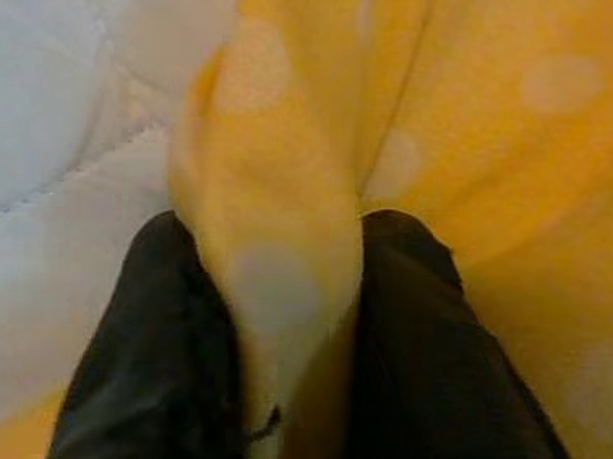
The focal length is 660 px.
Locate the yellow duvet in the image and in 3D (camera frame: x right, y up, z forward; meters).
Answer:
(485, 51), at (0.025, 0.025, 0.093)

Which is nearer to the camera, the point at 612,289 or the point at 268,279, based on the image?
the point at 268,279

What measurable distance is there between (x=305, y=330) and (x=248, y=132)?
21mm

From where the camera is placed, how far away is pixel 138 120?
0.09 meters

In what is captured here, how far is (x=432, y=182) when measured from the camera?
0.10m

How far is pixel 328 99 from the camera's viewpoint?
0.253 ft

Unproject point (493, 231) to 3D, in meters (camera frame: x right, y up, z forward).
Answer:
(0.027, 0.000, 0.097)

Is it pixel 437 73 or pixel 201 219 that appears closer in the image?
pixel 201 219

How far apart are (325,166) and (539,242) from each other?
0.04 meters

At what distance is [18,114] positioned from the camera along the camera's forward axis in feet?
0.30

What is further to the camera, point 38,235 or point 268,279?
point 38,235

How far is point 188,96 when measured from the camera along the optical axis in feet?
0.25

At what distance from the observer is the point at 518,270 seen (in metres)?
0.10

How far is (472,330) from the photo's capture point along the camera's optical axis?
0.07 m

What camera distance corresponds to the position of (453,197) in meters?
0.10

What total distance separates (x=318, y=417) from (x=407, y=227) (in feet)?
0.07

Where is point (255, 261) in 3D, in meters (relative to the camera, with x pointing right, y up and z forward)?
(-0.005, -0.003, 0.063)
